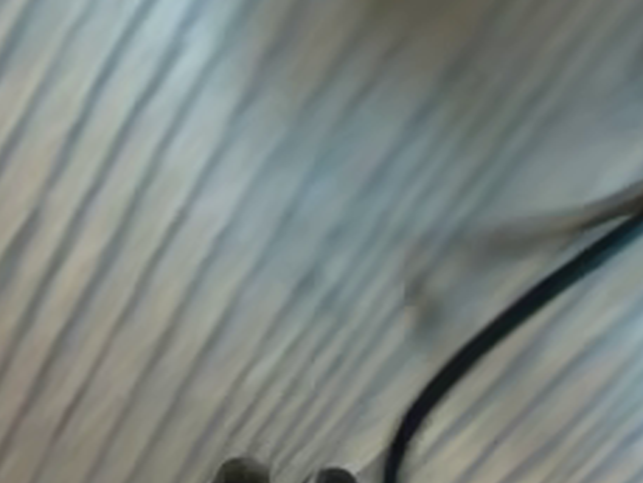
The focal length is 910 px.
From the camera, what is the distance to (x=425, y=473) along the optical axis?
0.224 meters

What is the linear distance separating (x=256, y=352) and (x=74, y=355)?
4.3cm

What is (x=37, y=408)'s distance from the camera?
222 millimetres

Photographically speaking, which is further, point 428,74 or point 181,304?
point 181,304

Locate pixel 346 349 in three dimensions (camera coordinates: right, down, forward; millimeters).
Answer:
(6, 24, 210)

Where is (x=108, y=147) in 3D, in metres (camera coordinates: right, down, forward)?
(-0.045, -0.020, 0.191)

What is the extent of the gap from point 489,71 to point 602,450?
9.7 cm

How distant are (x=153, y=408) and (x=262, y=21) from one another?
0.097m

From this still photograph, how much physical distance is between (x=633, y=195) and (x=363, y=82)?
61mm

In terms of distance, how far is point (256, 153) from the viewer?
0.624 ft

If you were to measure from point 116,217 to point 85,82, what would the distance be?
31mm

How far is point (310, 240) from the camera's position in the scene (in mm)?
198

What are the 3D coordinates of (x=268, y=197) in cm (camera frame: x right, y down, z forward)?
(-1.1, -1.0, 19.5)

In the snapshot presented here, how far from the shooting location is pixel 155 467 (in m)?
0.227

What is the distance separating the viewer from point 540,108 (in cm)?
18.3

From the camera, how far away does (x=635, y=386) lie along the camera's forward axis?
0.690ft

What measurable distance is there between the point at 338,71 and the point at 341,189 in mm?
26

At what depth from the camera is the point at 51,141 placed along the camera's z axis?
191 millimetres

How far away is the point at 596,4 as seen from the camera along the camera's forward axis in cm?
17.4
